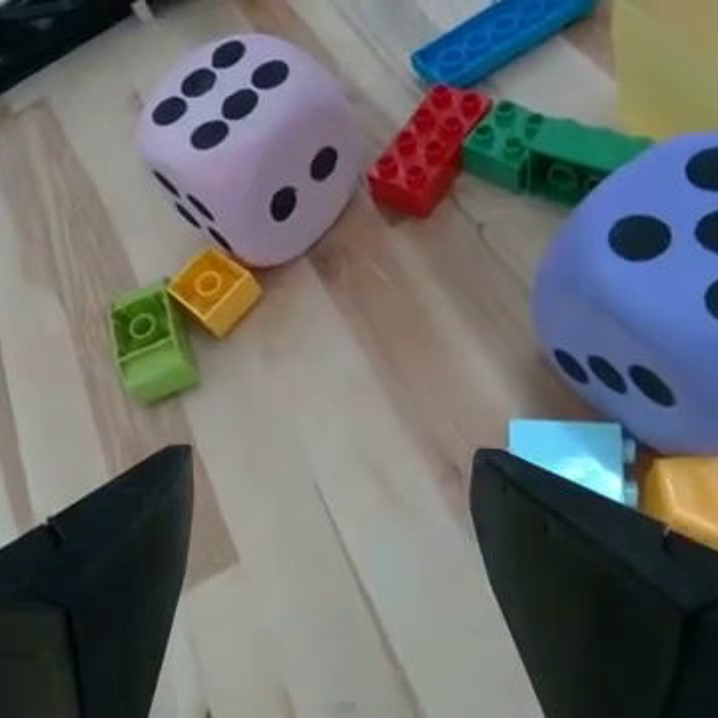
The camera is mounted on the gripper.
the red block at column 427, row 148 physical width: 1.4 in
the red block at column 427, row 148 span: 2.8 in
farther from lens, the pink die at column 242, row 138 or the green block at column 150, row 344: The green block
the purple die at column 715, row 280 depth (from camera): 7.2 in
